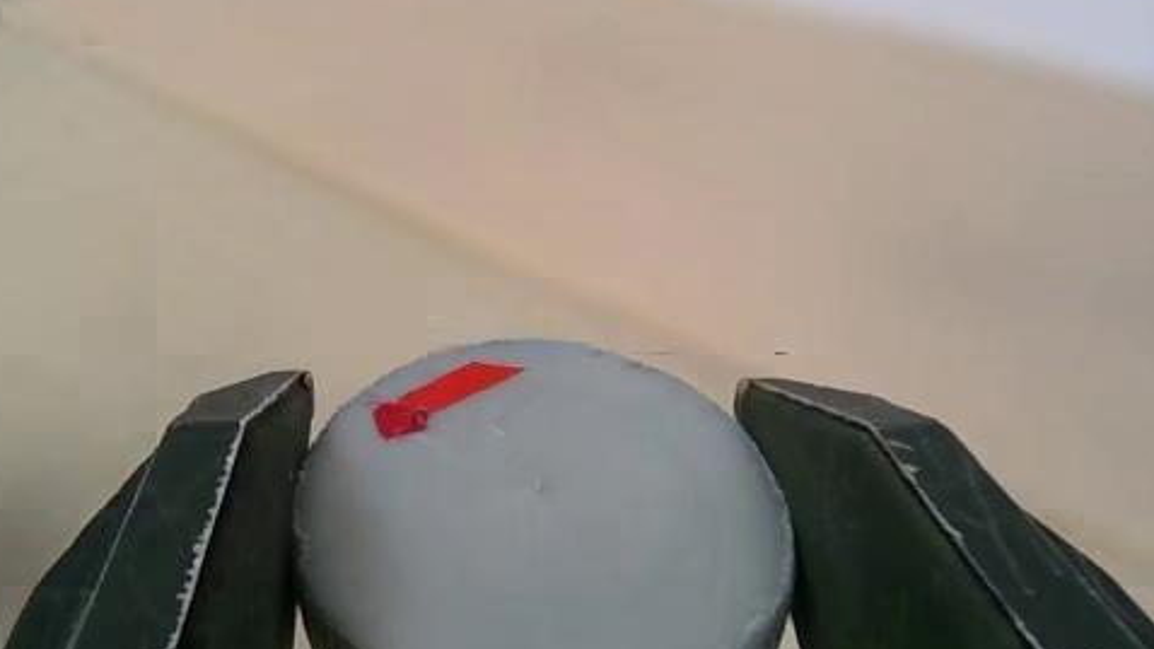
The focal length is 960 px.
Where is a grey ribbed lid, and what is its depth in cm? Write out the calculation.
Location: (539, 558)
Opposite edges: (295, 563), (793, 563)
Apparent span = 793 - 295 = 498 px
Actual span ≈ 4.3 cm
Distance = focal length * actual span / apparent span = 960 * 4.3 / 498 = 8.3 cm
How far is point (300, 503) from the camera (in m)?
0.090
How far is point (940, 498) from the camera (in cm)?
6.8
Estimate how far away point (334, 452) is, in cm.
9.3
